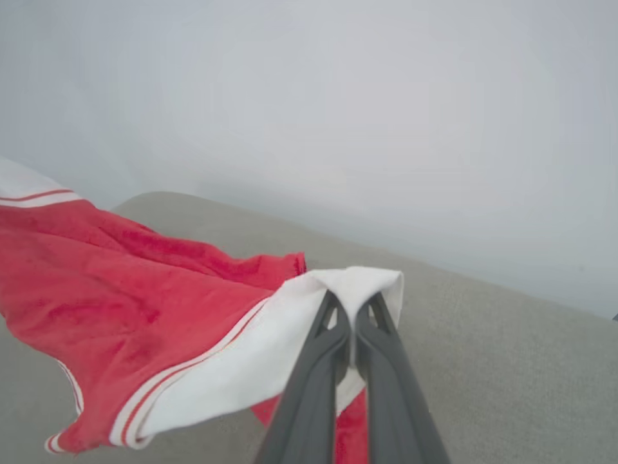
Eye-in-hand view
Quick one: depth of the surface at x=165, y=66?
~26.0 inches
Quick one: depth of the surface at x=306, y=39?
~18.8 inches
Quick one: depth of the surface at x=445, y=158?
~19.1 inches
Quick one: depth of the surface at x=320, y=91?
~20.5 inches
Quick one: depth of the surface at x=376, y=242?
~26.8 inches
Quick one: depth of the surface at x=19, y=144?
~35.2 inches
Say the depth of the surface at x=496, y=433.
~11.7 inches
